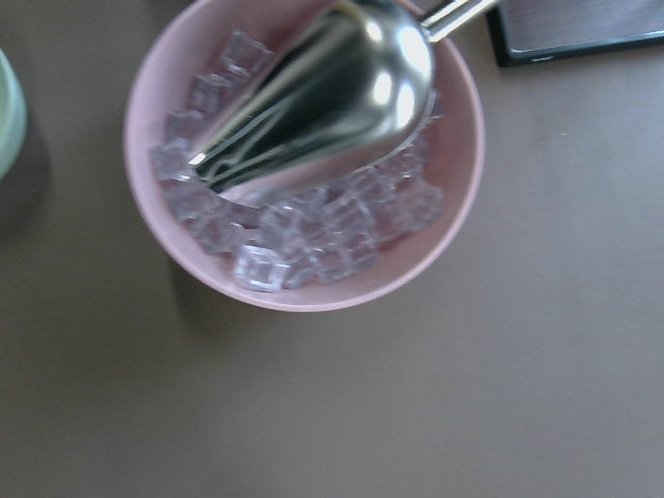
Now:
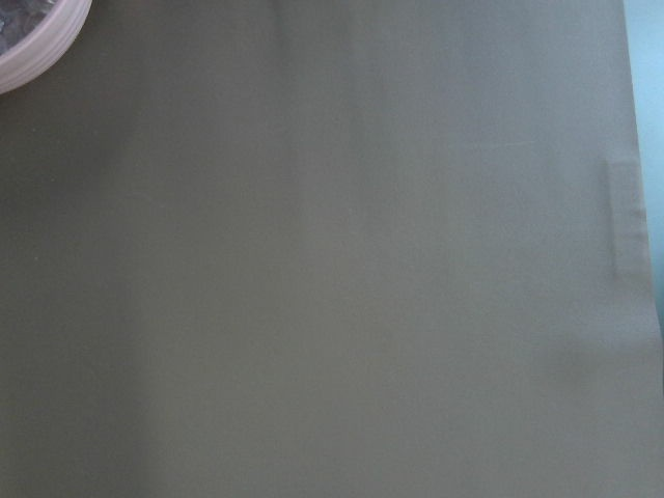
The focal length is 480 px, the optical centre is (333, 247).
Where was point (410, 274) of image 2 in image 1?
out of view
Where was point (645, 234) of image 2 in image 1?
out of view
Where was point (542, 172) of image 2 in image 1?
out of view
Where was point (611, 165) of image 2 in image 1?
out of view
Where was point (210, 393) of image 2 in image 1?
out of view
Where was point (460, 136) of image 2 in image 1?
out of view
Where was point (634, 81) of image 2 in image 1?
out of view
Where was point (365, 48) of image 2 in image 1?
out of view
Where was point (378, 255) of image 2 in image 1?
out of view
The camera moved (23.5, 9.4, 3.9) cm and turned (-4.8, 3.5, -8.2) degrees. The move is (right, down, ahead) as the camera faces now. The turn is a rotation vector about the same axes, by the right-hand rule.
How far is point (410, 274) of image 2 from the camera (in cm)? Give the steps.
Same point in image 1: out of view, so can't triangulate
Depth by eye ≈ 37.2 cm
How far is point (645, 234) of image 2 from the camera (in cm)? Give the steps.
Same point in image 1: out of view, so can't triangulate
Depth by eye ≈ 40.8 cm
